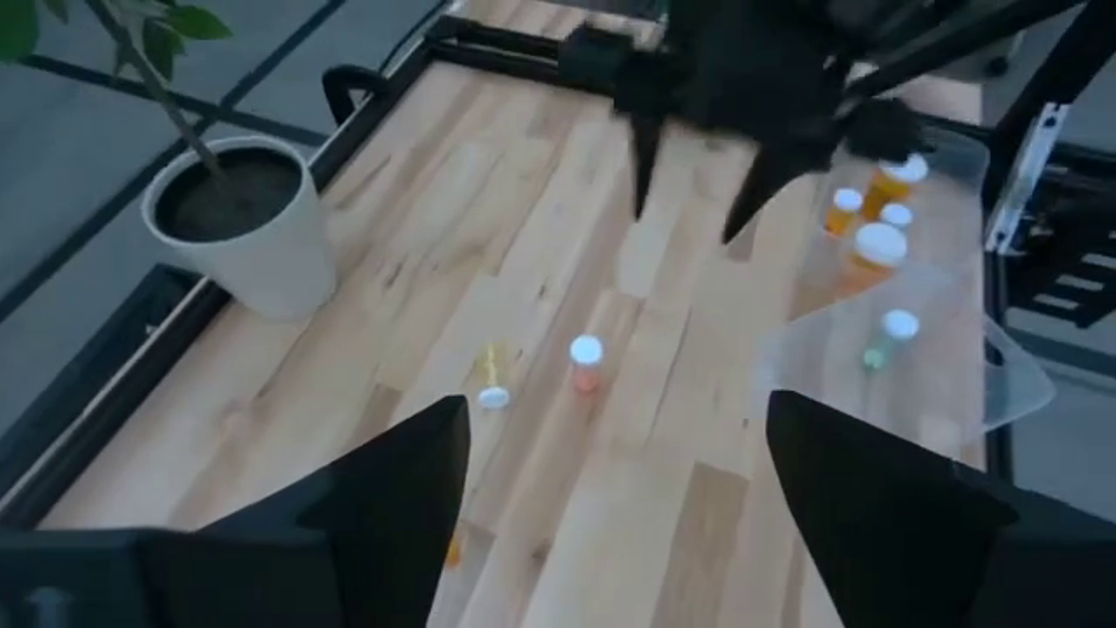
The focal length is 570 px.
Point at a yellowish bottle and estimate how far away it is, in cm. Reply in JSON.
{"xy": [877, 255], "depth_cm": 51.2}
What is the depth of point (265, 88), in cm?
220.2
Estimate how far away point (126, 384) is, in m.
0.52
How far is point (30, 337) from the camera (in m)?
1.58
